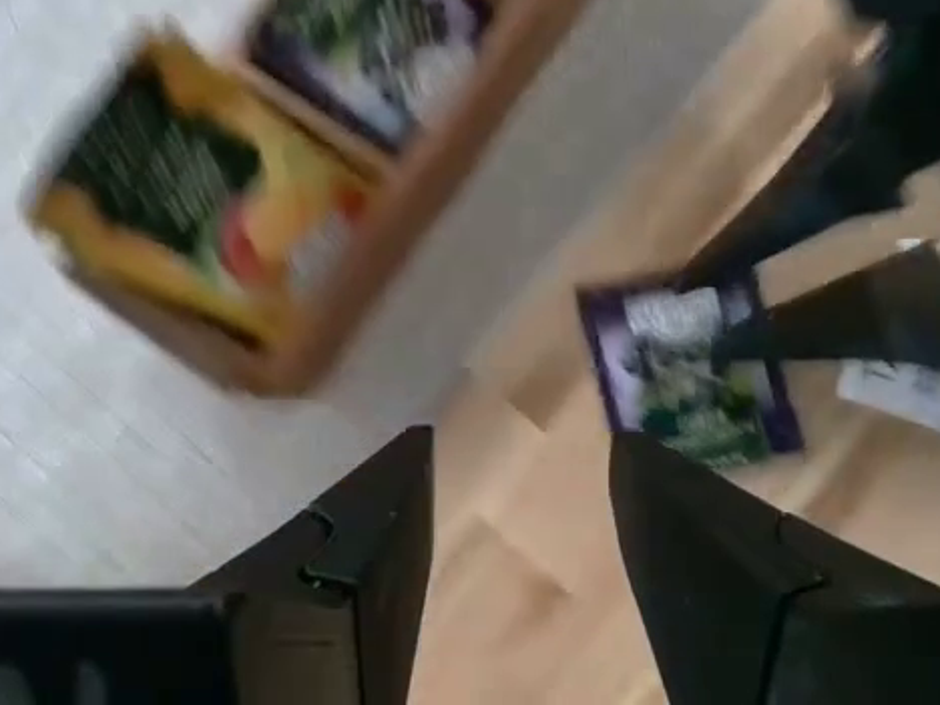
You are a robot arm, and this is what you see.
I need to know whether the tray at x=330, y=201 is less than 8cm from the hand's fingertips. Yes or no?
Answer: no
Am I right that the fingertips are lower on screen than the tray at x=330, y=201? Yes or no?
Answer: yes
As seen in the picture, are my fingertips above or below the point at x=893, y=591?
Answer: above
